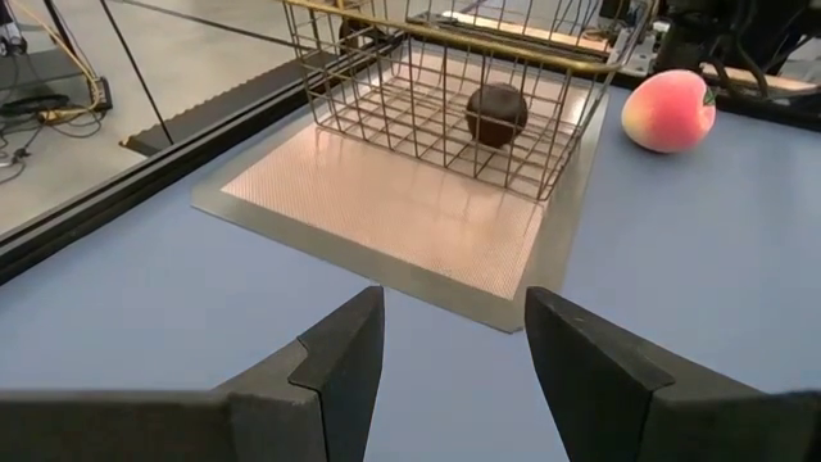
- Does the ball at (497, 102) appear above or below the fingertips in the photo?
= Above
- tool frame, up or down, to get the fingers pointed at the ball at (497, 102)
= up
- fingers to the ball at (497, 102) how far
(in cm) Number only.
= 29.6
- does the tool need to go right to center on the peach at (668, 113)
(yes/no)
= Yes
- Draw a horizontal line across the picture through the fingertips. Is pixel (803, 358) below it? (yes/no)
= Yes
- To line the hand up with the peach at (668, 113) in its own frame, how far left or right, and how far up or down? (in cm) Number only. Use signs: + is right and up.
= [22.7, 3.1]
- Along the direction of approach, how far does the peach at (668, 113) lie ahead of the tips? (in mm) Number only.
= 304
